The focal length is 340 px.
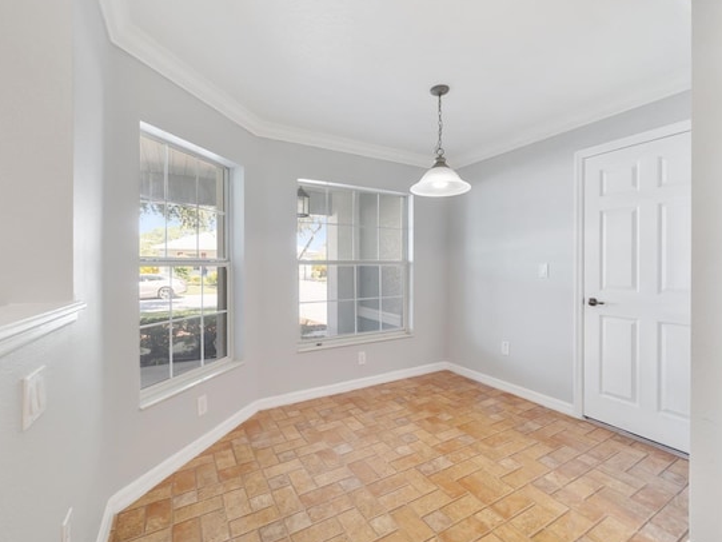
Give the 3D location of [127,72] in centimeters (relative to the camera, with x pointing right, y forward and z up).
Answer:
(-125, 186, 107)

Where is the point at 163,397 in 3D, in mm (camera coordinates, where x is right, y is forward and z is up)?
(-1195, 2118, -764)

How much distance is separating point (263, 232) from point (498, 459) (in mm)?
2470

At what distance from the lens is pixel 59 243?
113 cm

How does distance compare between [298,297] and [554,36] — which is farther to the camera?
[298,297]

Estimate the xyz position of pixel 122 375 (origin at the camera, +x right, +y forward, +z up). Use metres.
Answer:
(-1.27, 1.87, -0.56)

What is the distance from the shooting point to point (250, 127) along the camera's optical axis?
2.83 m

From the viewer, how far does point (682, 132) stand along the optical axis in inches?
84.8

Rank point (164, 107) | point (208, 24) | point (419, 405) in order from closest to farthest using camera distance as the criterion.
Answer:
point (208, 24) < point (164, 107) < point (419, 405)

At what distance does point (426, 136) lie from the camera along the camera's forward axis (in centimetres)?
323

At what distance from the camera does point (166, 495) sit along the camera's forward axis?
193 cm

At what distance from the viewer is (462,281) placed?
386 centimetres

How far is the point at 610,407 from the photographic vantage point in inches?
101

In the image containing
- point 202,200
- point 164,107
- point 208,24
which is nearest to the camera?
point 208,24

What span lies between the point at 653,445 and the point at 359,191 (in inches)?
127

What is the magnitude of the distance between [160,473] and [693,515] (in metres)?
2.69

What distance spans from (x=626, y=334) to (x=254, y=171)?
323cm

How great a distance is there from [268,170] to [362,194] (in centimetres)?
105

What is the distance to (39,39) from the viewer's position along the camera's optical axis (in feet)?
3.55

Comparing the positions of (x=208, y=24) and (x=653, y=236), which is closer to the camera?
(x=208, y=24)

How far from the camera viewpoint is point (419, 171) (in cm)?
387

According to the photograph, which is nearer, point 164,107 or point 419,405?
point 164,107

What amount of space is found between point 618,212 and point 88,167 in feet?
10.7
